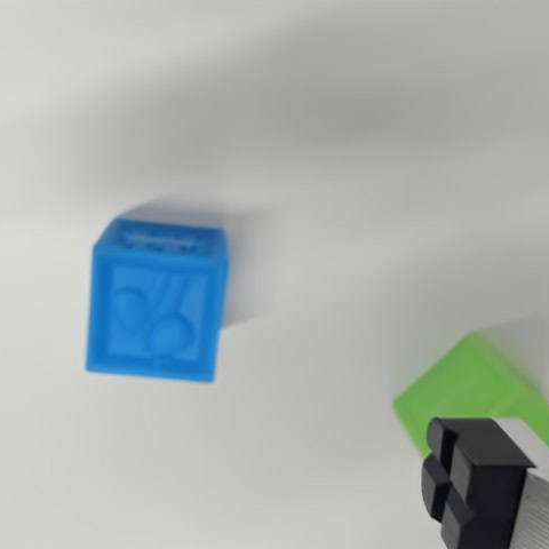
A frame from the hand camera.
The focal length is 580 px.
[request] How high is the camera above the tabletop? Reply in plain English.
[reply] The lens's height over the tabletop is 10.5 inches.
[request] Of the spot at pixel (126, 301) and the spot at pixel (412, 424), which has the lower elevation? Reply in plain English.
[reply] The one that's lower is the spot at pixel (412, 424).
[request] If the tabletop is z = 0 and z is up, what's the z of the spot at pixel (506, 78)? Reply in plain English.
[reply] Relative to the tabletop, the height of the spot at pixel (506, 78) is 0.0 inches.
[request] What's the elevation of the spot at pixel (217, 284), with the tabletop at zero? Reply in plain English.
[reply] Relative to the tabletop, the height of the spot at pixel (217, 284) is 2.0 inches.
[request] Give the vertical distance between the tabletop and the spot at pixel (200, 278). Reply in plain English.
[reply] Measured up from the tabletop, the spot at pixel (200, 278) is at 1.9 inches.
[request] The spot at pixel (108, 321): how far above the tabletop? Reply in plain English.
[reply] The spot at pixel (108, 321) is 2.0 inches above the tabletop.
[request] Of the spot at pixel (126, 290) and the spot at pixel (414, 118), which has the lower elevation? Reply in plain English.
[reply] Of the spot at pixel (126, 290) and the spot at pixel (414, 118), the spot at pixel (414, 118) is lower.
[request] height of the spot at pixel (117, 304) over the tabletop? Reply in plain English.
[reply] Relative to the tabletop, the height of the spot at pixel (117, 304) is 1.9 inches.
